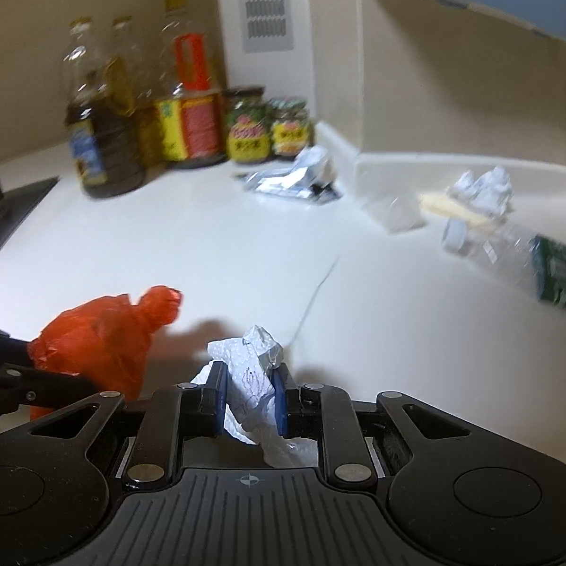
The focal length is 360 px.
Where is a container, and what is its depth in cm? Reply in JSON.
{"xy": [248, 139], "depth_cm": 50.6}
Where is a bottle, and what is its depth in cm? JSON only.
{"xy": [101, 126], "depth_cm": 43.2}
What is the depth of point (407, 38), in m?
0.294
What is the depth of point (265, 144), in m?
0.520
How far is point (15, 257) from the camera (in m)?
0.391
